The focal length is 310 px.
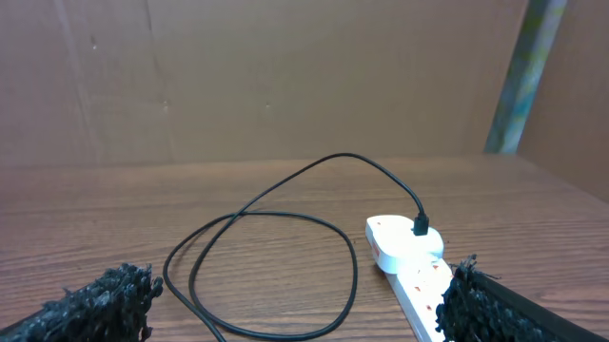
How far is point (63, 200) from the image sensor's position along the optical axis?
19.25 inches

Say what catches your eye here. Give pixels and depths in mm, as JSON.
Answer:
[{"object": "socket", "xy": [419, 275], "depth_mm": 305}]

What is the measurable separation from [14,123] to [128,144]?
7.73 inches

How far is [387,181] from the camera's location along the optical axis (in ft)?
1.810

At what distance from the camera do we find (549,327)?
0.197ft

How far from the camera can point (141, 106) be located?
57.1 cm

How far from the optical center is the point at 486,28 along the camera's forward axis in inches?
22.56

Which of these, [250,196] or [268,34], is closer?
[250,196]

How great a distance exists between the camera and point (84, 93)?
55.1 centimetres

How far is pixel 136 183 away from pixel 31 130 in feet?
0.772

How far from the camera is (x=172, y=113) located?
582 mm

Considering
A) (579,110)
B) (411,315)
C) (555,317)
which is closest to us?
(555,317)

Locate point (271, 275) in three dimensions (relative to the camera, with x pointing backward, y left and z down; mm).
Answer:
(-347, 34, 120)

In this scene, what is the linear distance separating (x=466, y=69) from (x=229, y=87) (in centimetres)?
46.0

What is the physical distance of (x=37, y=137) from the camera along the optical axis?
1.886 feet

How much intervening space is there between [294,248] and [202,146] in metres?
0.328

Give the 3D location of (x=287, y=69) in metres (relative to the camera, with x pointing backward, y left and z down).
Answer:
(-0.570, 0.026, -0.185)

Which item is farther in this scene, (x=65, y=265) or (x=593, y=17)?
(x=593, y=17)
